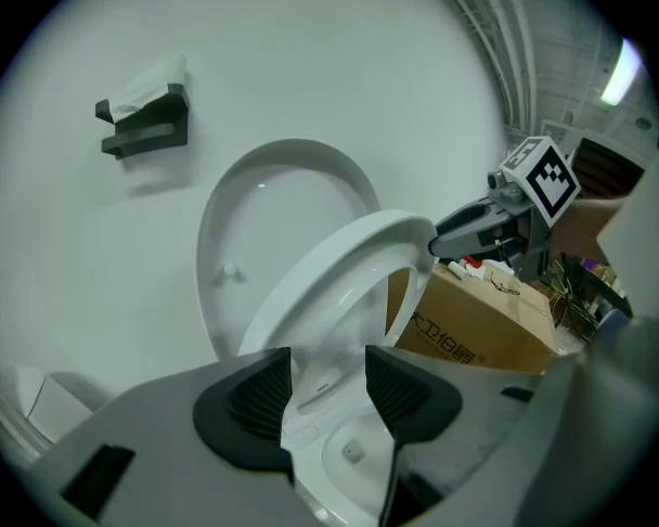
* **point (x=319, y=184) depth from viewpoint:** 262 mm
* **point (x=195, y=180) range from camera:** 279 mm
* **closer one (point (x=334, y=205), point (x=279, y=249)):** Point (x=279, y=249)
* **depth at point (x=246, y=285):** 226 mm
